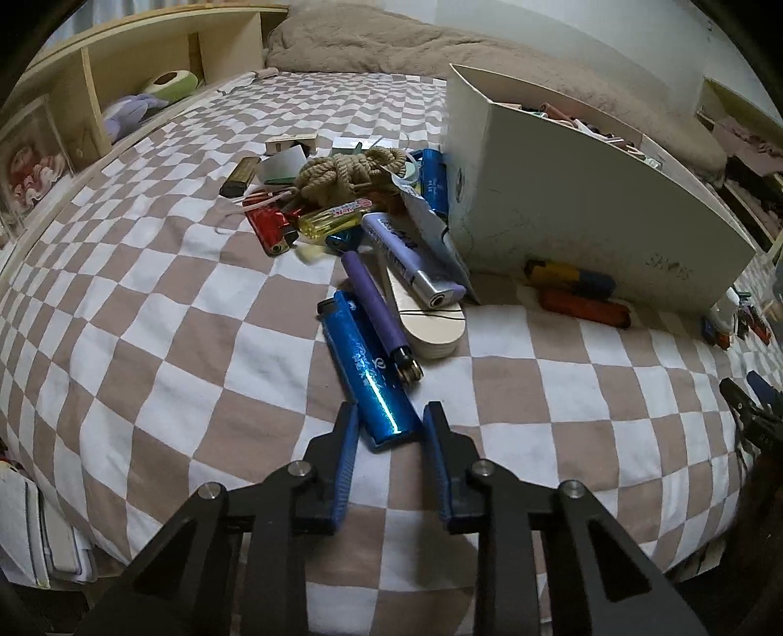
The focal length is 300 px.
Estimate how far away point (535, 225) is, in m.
0.158
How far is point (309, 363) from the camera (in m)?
0.136
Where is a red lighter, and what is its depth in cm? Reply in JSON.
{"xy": [266, 225], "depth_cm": 18.4}
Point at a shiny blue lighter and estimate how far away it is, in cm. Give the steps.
Position in the image: (371, 371)
Opposite edges: (340, 380), (387, 360)
Apparent size = sqrt((387 - 340)^2 + (380 - 360)^2) = 51 px
True size ≈ 2.2 cm
Depth = focal length * true size / apparent size = 300 * 2.2 / 51 = 12.9 cm
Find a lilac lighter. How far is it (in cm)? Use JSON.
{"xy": [411, 259], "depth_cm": 15.4}
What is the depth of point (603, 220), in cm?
14.3
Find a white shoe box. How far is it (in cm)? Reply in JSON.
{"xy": [562, 206], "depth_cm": 14.3}
